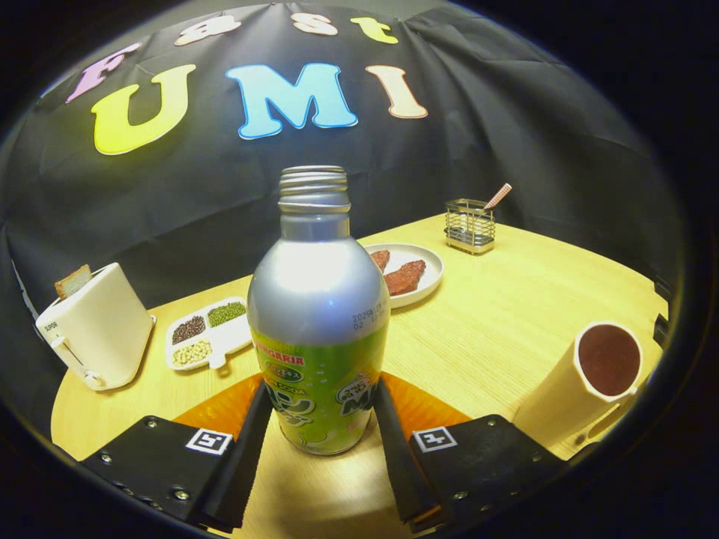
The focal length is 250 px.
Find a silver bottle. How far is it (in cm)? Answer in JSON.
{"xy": [316, 299], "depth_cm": 8.2}
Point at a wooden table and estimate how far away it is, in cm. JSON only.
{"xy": [511, 321], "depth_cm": 24.0}
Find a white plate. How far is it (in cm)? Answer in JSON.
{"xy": [432, 266], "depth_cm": 37.4}
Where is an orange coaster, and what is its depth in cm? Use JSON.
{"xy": [219, 412], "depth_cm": 9.1}
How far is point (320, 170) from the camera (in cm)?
8.4
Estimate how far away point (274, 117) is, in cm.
48.9
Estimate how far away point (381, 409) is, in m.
0.106
